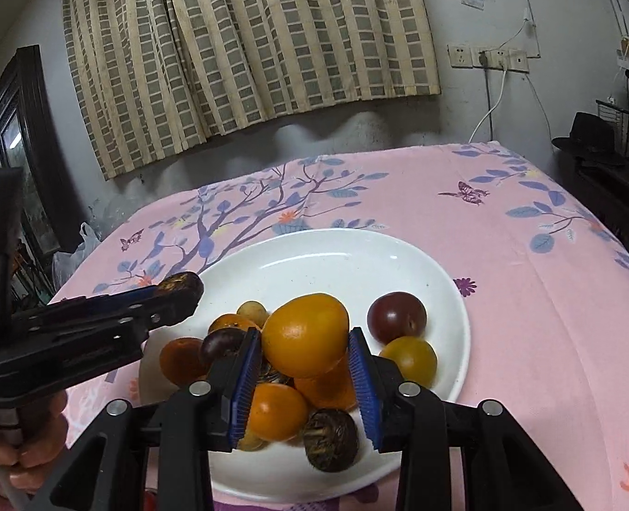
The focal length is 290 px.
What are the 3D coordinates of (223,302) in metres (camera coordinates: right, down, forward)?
(-0.092, 0.047, 0.274)

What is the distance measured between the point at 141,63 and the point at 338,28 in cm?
70.0

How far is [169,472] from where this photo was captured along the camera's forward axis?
40mm

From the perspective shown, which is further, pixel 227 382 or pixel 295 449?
pixel 295 449

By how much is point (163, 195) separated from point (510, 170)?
1285 millimetres

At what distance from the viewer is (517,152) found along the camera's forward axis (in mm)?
839

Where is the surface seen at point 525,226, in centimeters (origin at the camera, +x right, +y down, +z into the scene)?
(23.9, -3.5, 25.6)

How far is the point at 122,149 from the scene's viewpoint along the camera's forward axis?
91.8 centimetres

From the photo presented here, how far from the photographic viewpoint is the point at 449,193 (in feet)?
1.217

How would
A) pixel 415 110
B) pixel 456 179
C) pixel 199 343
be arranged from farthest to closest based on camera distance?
pixel 415 110 > pixel 456 179 > pixel 199 343

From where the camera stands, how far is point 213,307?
26.9 cm

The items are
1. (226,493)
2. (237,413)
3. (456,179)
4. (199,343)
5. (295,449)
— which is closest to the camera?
(237,413)

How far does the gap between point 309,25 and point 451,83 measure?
51.6 cm

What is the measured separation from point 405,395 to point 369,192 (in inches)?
14.98

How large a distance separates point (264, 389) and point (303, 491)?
0.061m

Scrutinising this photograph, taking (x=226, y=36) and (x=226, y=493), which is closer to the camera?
(x=226, y=493)

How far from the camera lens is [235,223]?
427 mm

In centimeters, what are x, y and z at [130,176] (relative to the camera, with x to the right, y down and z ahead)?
(-87.2, -38.3, 111.6)

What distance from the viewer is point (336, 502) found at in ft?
0.378

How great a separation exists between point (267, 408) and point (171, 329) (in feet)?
0.488

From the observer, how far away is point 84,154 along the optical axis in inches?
41.81

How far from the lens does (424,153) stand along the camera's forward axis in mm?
497

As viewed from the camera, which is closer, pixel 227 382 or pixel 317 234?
pixel 227 382
